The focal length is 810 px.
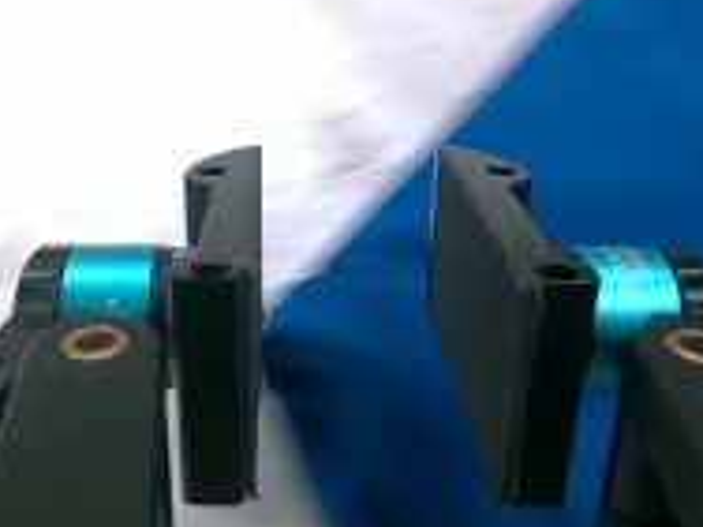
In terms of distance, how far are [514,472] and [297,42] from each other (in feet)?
0.440

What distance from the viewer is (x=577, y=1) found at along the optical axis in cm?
20.7

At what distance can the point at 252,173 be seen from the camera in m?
0.107

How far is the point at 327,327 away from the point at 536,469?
6.7 centimetres

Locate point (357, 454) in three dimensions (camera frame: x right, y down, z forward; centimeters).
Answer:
(0.1, 3.2, 14.0)

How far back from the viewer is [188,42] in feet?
0.619

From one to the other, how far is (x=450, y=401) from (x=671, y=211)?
0.069 metres

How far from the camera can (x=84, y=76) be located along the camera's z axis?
7.10 inches

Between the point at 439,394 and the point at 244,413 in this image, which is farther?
the point at 439,394

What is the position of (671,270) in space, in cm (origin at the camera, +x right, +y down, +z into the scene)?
(3.3, 0.1, 8.9)

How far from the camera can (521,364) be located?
3.21 inches

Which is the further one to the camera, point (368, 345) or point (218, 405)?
point (368, 345)

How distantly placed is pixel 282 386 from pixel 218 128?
6.3cm

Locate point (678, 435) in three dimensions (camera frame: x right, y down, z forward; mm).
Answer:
(26, 13, 68)

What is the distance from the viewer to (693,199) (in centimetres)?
17.5

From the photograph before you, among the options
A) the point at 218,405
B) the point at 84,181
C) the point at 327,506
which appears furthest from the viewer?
the point at 84,181

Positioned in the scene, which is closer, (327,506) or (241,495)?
(241,495)

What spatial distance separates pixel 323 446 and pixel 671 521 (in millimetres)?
72

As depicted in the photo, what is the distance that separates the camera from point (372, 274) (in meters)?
0.157

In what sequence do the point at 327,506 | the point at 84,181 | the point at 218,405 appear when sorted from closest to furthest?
the point at 218,405 → the point at 327,506 → the point at 84,181

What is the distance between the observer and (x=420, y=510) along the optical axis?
0.446ft

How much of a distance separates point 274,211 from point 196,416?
87 mm

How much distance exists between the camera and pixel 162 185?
0.167 metres
